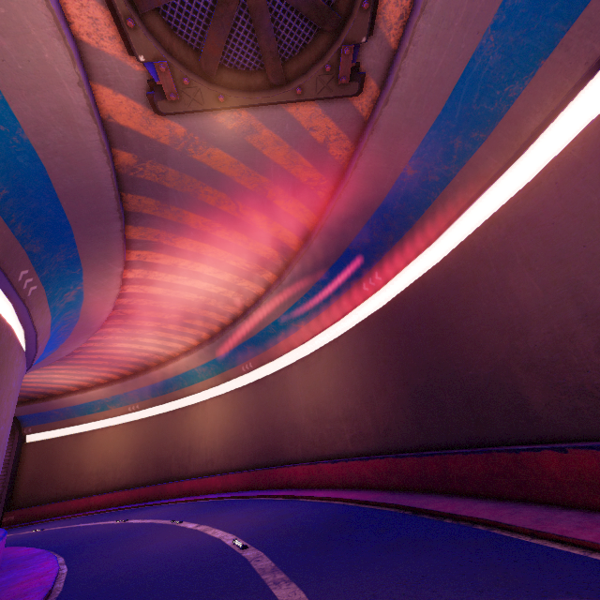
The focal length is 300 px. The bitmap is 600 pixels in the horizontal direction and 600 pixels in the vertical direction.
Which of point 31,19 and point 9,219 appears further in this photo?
point 9,219

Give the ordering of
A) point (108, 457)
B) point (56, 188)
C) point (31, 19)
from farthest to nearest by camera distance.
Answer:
1. point (108, 457)
2. point (56, 188)
3. point (31, 19)

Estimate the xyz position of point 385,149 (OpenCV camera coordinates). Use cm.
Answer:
(287, -504, 1004)

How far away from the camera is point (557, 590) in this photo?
432 centimetres

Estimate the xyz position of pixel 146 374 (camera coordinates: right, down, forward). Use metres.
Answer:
(-14.91, 7.25, 29.19)

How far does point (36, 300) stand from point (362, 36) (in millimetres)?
13541

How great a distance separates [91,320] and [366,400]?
1574cm

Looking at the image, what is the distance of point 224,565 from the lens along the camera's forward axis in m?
7.83

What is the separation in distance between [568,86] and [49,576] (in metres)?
19.4

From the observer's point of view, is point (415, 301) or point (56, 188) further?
point (415, 301)

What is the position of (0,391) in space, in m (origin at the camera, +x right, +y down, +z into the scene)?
(-10.02, 3.06, 10.03)

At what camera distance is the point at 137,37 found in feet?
21.4

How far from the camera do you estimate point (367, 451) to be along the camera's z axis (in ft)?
48.7

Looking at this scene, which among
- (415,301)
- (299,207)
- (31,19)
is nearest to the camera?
(31,19)

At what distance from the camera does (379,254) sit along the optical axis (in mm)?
13500

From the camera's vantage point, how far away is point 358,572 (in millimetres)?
6035

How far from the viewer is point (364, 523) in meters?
9.20

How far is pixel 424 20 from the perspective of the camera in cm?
718

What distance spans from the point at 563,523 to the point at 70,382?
37.6 meters

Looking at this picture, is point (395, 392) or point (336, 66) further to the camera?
point (395, 392)

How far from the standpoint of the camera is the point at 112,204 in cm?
1045

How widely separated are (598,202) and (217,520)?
693 inches

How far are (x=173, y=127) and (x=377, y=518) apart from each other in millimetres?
13858
